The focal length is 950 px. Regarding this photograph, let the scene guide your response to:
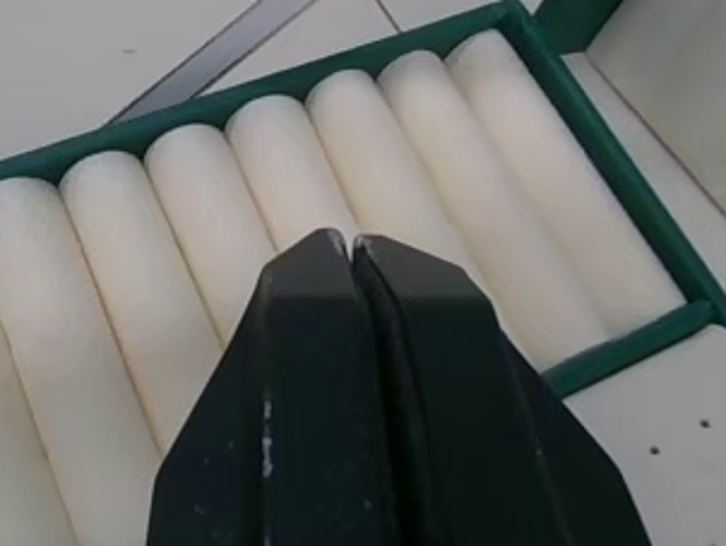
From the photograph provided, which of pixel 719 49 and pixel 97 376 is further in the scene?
pixel 719 49

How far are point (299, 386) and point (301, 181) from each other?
8.2 cm

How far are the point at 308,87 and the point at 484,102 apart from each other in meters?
0.030

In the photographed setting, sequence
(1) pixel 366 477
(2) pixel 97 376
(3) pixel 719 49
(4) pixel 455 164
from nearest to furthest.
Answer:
(1) pixel 366 477 < (2) pixel 97 376 < (4) pixel 455 164 < (3) pixel 719 49

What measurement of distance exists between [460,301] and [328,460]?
2.0 centimetres

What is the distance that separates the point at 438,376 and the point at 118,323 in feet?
0.261

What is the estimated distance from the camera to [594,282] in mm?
154

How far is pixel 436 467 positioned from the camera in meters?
0.064

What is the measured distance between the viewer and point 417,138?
15.6 cm

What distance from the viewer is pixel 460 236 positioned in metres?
0.153

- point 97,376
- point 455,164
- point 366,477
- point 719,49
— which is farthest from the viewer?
point 719,49

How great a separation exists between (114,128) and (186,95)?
0.041 ft

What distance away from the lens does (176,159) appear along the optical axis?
0.468 feet

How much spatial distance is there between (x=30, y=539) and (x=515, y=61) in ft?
0.356

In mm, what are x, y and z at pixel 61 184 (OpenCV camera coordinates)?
(-48, -14, 146)

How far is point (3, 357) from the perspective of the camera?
5.24 inches

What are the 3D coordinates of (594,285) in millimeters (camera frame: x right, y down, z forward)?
(36, 2, 154)

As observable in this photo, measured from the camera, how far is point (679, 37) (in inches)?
7.30

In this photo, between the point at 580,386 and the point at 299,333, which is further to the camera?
the point at 580,386

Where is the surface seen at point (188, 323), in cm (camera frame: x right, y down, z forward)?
(-2.6, 0.7, 13.8)

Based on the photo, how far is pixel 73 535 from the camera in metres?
0.127

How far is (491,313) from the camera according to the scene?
0.252 ft

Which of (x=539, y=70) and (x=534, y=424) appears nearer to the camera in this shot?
(x=534, y=424)
